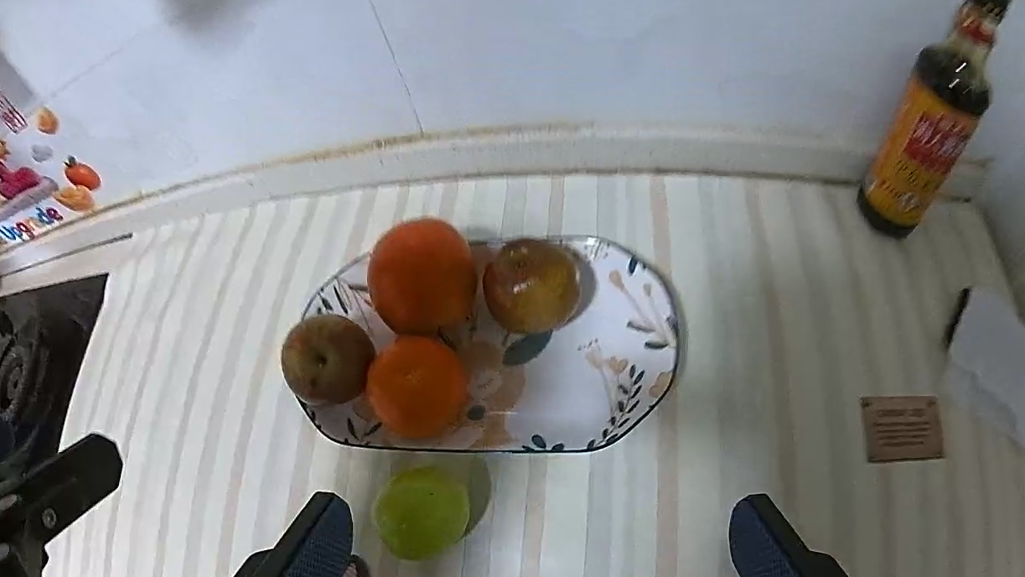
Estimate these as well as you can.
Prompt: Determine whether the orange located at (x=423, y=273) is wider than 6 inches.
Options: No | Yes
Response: No

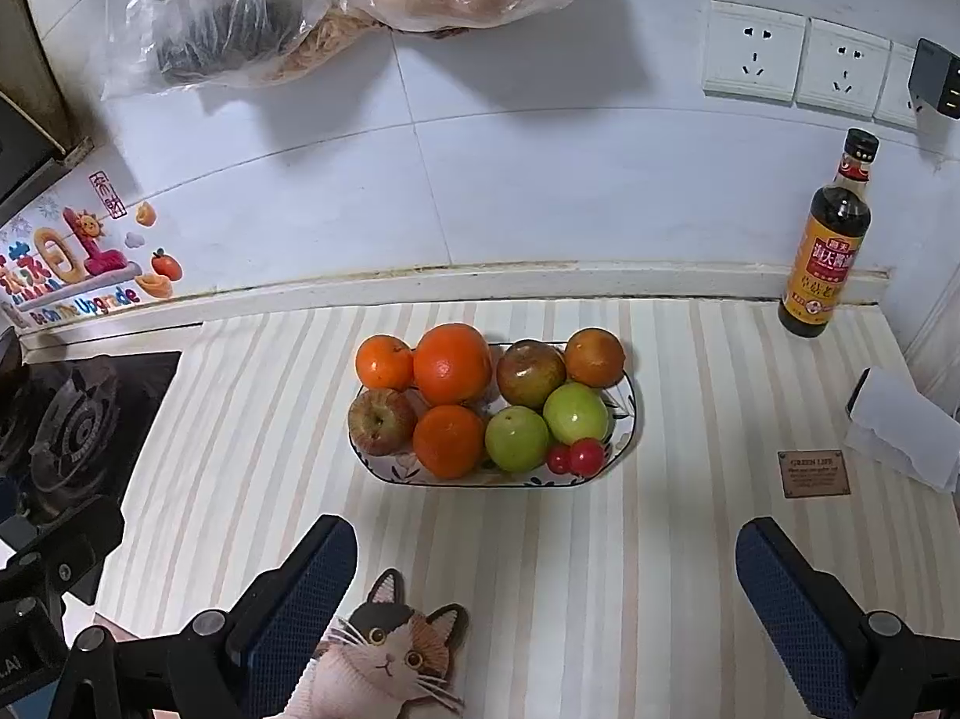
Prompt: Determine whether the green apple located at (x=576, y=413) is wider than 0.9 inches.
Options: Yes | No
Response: Yes

